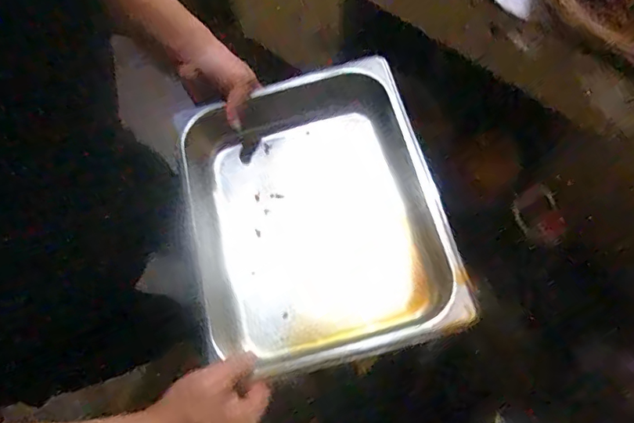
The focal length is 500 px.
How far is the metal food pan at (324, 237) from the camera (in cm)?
56.2
